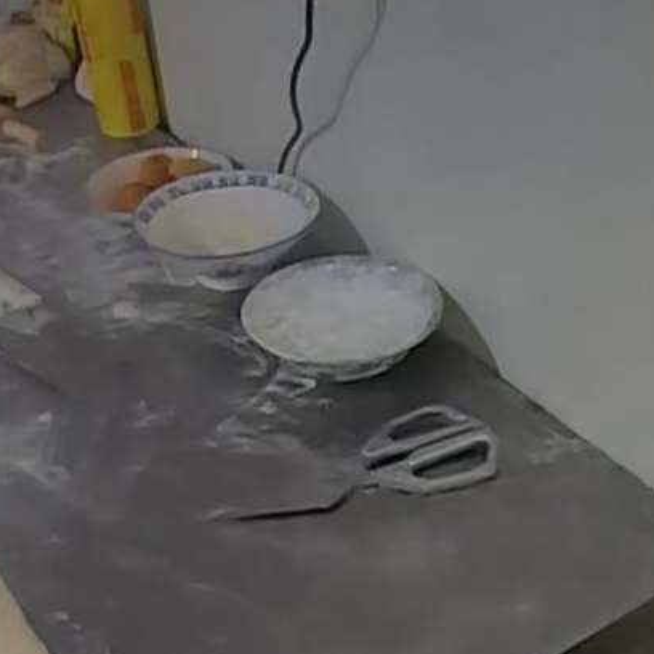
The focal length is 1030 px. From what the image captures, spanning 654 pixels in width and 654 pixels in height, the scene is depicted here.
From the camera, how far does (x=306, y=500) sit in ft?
2.617

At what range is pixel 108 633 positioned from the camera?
0.704 meters

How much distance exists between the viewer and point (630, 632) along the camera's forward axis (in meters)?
0.708

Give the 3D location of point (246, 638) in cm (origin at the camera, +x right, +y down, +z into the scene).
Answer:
(-5.6, 21.4, 69.5)

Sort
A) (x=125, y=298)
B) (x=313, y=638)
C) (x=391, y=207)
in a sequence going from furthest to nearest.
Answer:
(x=391, y=207) > (x=125, y=298) > (x=313, y=638)

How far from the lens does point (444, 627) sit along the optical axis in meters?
0.699

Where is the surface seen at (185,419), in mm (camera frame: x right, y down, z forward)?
(-124, 81, 893)

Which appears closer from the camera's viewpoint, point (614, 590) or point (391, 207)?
point (614, 590)

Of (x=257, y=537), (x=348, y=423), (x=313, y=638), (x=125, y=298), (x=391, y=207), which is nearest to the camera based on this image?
(x=313, y=638)

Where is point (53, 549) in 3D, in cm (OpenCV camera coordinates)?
(-20.9, 17.0, 77.1)

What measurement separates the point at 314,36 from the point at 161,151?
30.3 cm

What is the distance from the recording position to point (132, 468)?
0.844 metres

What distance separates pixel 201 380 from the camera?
930 millimetres

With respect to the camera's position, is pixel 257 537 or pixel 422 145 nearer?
pixel 257 537

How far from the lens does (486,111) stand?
1.134 meters

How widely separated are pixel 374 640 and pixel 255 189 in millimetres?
542

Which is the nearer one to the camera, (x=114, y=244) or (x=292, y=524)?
(x=292, y=524)

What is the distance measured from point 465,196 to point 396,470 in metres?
0.481

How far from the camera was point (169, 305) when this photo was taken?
1036mm

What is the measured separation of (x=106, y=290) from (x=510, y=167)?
0.484m

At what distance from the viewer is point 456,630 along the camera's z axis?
698 millimetres

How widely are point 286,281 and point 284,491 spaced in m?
0.246

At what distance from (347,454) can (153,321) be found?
281mm
